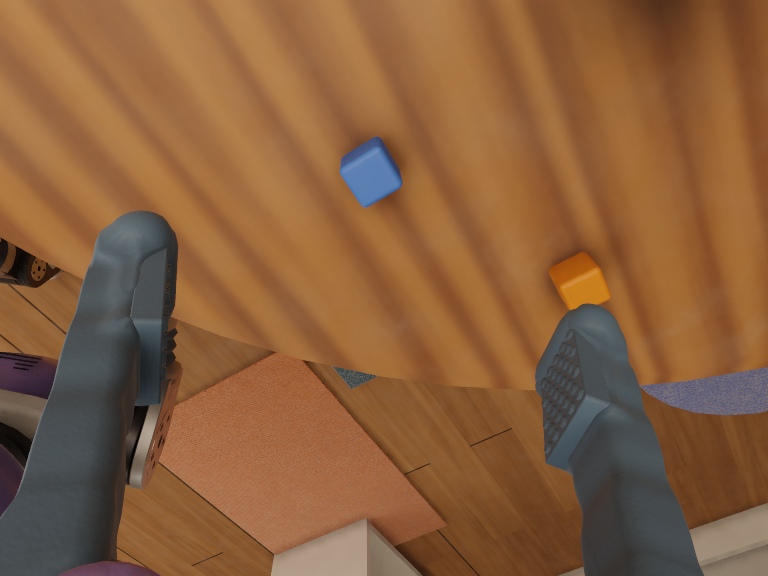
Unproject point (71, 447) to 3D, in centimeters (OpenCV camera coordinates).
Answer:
(-4.2, 2.1, 6.7)

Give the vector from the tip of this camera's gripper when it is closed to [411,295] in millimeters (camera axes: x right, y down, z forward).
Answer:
(20, 0, 167)

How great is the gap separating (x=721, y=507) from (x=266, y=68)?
6.499 feet

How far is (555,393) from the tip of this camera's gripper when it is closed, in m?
0.052

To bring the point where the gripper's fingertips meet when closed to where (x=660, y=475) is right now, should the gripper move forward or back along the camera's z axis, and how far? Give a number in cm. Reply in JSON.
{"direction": "back", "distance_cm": 4.3}

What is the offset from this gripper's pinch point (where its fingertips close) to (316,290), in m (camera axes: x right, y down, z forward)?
(-0.037, -0.003, 0.163)

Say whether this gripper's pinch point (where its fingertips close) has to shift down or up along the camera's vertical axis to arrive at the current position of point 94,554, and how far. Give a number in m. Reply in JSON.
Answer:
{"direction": "down", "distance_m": 0.026}

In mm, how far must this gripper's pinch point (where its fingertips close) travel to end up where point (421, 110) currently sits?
148

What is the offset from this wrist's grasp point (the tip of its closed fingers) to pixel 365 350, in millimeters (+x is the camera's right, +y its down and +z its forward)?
(-9, 36, 187)

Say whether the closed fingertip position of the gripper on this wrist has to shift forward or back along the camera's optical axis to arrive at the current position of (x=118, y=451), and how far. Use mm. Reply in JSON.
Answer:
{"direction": "back", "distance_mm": 65}

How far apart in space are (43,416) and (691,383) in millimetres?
1145

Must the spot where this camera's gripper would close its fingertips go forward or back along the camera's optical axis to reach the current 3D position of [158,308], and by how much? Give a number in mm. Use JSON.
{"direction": "back", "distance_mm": 42}

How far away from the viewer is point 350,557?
148.2cm

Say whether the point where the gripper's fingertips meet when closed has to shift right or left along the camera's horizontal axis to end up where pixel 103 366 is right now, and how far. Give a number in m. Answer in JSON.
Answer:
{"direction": "left", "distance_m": 0.042}

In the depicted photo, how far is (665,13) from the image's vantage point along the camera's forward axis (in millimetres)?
231

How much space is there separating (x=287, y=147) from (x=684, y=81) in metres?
0.200

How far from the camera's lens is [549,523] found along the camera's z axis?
1632 millimetres

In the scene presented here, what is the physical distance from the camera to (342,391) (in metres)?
1.314

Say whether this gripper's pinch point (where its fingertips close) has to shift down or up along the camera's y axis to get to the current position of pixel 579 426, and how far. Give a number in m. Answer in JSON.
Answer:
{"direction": "down", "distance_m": 0.026}

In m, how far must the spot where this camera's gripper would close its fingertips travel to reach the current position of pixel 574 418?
0.057
